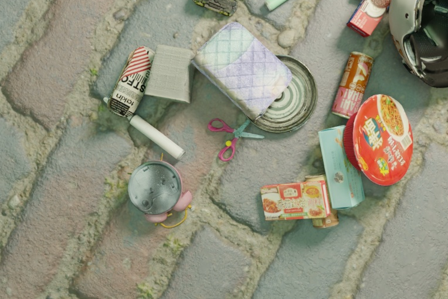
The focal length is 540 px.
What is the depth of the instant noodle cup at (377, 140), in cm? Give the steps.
Opposite edges: (377, 94), (378, 184)
Physical span ≈ 19.4 cm
Span in pixels = √((378 − 377)² + (184 − 94)²) = 90 px
Distance from the camera = focal length × physical span ÷ span in pixels = 540 × 19.4 ÷ 90 = 116.4 cm
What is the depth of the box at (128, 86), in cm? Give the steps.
Opposite edges: (149, 47), (116, 115)
Physical span ≈ 16.6 cm
Span in pixels = √((149 − 116)² + (115 − 47)²) = 76 px
Distance from the camera = focal length × physical span ÷ span in pixels = 540 × 16.6 ÷ 76 = 117.9 cm
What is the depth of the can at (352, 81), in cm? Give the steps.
Opposite edges: (363, 53), (342, 117)
Physical span ≈ 15.1 cm
Span in pixels = √((363 − 342)² + (117 − 53)²) = 67 px
Distance from the camera = focal length × physical span ÷ span in pixels = 540 × 15.1 ÷ 67 = 121.7 cm
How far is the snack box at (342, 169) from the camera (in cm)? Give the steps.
Opposite edges: (333, 127), (350, 208)
Physical span ≈ 18.0 cm
Span in pixels = √((350 − 333)² + (208 − 127)²) = 83 px
Distance from the camera = focal length × physical span ÷ span in pixels = 540 × 18.0 ÷ 83 = 117.1 cm
